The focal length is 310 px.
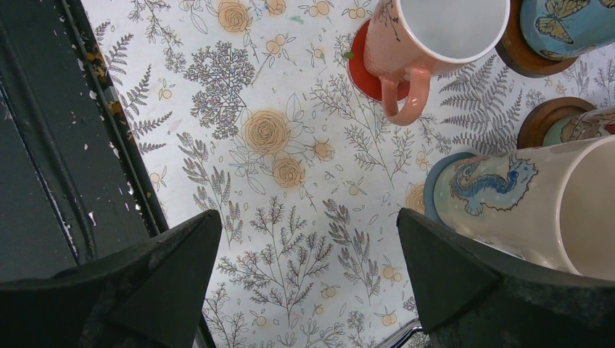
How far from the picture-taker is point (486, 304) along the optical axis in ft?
0.248

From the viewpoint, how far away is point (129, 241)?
0.265 meters

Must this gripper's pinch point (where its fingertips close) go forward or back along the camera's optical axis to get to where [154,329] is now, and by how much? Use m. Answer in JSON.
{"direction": "back", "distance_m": 0.062}

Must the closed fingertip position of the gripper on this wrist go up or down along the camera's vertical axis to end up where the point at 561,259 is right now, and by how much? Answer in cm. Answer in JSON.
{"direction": "down", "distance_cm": 2.8}

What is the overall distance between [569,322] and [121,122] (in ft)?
0.989

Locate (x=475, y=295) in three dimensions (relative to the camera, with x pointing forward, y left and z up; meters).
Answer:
(0.080, -0.043, -0.030)

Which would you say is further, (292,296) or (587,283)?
(292,296)

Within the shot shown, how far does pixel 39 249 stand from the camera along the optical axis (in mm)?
250

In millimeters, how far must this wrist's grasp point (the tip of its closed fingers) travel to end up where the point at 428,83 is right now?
139

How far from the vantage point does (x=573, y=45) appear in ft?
0.934

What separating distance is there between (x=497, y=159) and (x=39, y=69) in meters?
0.372

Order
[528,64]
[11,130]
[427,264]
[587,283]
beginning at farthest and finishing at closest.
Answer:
[528,64] > [11,130] > [427,264] > [587,283]

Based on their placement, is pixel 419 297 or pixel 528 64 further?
pixel 528 64

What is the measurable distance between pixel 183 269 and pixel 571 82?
1.403ft

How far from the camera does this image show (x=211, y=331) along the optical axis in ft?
0.916

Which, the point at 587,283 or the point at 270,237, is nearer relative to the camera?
the point at 587,283

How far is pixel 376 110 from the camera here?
0.991 feet

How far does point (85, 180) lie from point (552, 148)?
351mm

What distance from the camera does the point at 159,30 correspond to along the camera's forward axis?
26.7 centimetres

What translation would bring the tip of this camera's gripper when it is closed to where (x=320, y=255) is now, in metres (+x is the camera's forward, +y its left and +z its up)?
(0.146, -0.011, -0.055)

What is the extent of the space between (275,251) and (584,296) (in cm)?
25.6

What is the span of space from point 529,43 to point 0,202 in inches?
19.41

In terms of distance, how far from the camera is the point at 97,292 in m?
0.065

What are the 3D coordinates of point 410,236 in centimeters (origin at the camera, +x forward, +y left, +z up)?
(13.3, -4.2, -2.5)

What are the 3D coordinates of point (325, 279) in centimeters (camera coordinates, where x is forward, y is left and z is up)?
(29.7, -1.5, -9.6)

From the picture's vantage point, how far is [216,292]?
0.916 feet

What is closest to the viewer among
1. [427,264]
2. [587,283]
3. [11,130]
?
[587,283]
